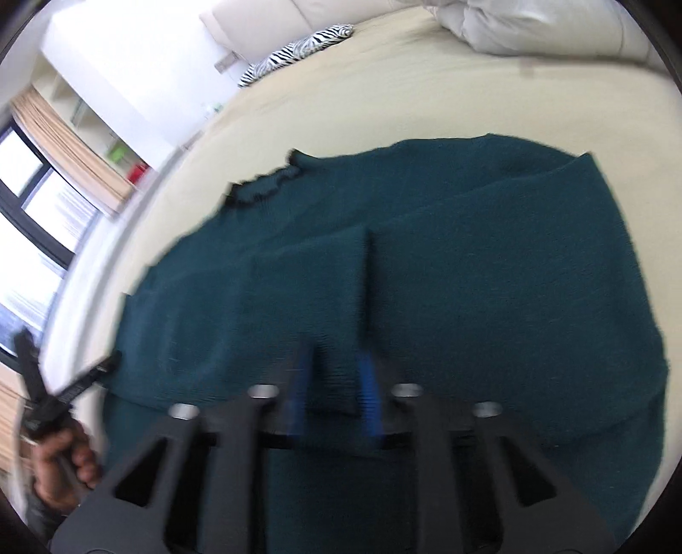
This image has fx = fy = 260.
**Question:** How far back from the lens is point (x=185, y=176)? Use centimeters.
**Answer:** 61.4 centimeters.

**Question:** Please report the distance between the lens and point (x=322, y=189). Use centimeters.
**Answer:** 22.7 centimeters.

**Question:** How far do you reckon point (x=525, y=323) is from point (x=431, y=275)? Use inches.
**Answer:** 2.3 inches.

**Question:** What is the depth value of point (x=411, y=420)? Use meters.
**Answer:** 0.066 meters.

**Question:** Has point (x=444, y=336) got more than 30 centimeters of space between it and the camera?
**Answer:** No.

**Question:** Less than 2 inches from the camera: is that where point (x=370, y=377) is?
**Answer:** No.

